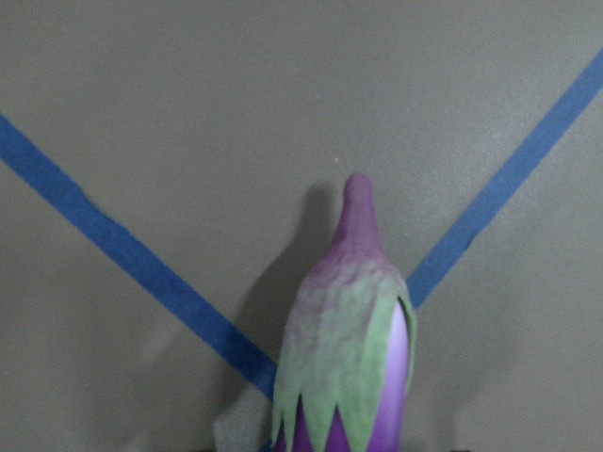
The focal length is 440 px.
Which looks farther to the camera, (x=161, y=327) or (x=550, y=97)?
(x=550, y=97)

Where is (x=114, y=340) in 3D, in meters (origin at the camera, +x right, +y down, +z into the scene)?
(-0.058, 0.035, 0.136)

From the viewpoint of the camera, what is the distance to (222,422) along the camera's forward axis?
141 millimetres

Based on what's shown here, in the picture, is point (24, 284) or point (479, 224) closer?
point (24, 284)

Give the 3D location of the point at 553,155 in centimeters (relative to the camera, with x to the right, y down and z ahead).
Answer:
(9.2, -2.6, 15.9)

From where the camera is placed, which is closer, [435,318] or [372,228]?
[372,228]

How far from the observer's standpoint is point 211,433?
140mm

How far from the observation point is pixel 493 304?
0.16m

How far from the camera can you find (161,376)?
0.452 ft

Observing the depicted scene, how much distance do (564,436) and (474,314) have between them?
0.193 feet

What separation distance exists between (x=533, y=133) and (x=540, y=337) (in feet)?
0.24

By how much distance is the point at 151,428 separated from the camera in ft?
0.45

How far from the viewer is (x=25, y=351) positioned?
13.1 cm

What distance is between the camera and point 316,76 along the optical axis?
0.14 m

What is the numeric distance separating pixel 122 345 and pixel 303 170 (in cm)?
7.9

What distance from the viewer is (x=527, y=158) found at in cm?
15.8

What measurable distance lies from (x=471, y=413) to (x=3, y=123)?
18.0cm

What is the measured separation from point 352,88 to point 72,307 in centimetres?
11.4

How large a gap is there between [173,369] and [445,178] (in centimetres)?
11.1

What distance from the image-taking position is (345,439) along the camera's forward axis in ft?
0.36

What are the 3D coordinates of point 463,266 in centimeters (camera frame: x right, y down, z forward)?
(5.7, 1.3, 15.4)
